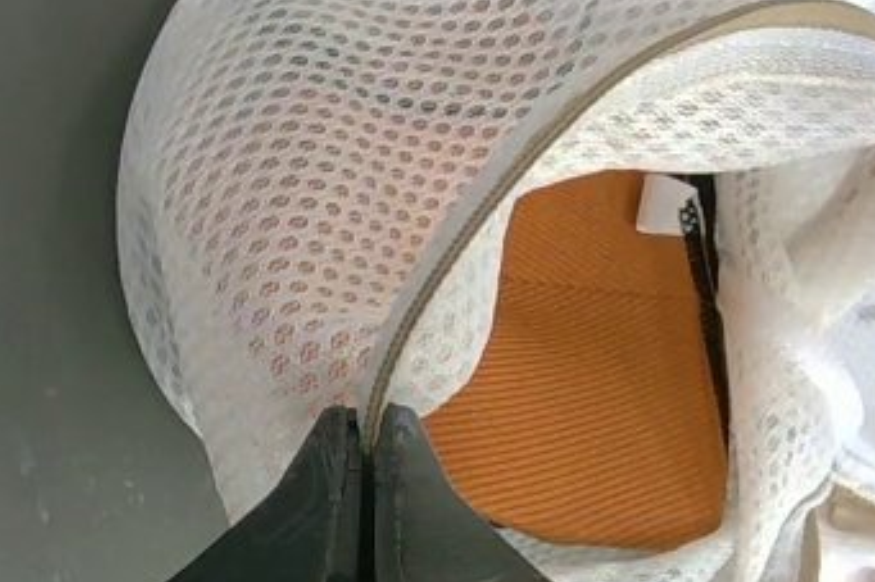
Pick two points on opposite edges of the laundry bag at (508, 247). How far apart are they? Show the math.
Physical size ≈ 16.5 cm
Opposite edges: (132, 109), (845, 372)
Apparent size = √((845 - 132)² + (372 - 109)²) = 760 px
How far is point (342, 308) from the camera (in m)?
0.155
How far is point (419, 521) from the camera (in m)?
0.098
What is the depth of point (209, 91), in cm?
18.9
